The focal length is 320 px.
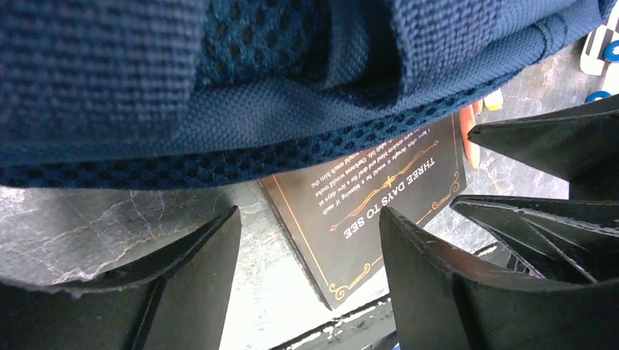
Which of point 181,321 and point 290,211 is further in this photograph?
point 290,211

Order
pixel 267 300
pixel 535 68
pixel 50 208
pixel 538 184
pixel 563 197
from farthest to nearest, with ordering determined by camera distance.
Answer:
pixel 563 197 > pixel 538 184 > pixel 535 68 > pixel 267 300 > pixel 50 208

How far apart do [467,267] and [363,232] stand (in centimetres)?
11.9

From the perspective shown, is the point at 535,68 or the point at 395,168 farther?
the point at 535,68

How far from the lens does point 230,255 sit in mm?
127

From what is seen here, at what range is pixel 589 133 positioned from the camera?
0.188 m

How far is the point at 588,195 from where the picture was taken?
0.203 m

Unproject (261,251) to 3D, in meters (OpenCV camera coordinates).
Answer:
(-0.028, 0.040, 0.168)

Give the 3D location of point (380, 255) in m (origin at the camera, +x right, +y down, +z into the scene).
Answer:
(0.045, 0.054, 0.215)

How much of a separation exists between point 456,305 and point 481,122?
0.791 feet

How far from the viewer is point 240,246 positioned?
159mm

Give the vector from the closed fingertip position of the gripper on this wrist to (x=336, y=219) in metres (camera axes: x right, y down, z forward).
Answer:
(0.014, 0.006, 0.031)

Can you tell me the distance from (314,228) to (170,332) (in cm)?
10.4

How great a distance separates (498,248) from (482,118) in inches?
7.37

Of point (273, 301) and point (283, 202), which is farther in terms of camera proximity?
point (273, 301)

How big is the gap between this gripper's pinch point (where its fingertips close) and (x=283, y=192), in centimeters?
1.7

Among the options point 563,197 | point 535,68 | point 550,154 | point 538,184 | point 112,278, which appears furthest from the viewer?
point 563,197

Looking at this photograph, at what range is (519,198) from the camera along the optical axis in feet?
0.570

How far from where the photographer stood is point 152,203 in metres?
0.128

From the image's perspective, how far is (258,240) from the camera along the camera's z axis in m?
0.165

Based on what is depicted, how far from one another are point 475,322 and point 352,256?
0.138 meters

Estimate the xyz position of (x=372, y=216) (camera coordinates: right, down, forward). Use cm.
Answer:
(3.7, 2.6, 19.9)

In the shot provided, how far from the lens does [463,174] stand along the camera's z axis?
0.811 feet

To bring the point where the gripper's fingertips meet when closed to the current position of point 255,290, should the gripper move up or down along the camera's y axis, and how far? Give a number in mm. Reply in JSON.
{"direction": "down", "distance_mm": 44}

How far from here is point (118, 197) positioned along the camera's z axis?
0.120 meters

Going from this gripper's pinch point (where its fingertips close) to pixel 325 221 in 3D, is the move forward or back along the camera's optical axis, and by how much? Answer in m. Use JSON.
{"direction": "forward", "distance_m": 0.026}

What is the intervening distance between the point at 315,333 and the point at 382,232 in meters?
0.113
